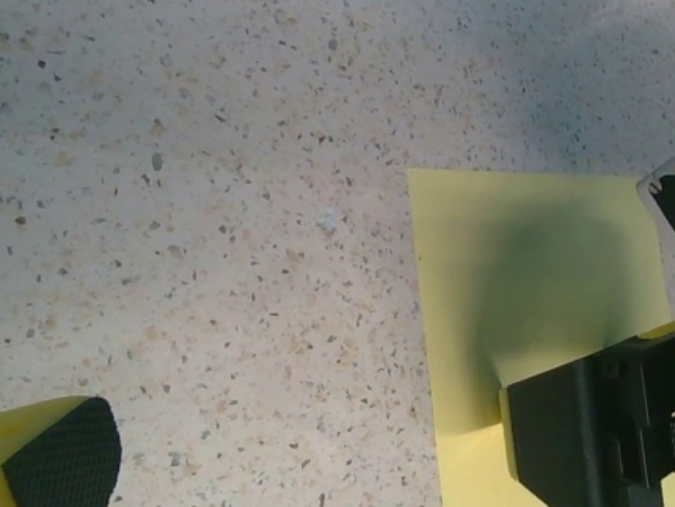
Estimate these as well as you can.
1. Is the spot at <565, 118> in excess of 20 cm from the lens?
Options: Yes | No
Yes
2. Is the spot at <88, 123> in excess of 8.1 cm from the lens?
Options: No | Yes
Yes
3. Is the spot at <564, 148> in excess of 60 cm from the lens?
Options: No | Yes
No
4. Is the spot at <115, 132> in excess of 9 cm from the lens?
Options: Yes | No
Yes
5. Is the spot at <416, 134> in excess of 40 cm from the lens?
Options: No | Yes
No
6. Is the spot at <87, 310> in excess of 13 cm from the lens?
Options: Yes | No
Yes
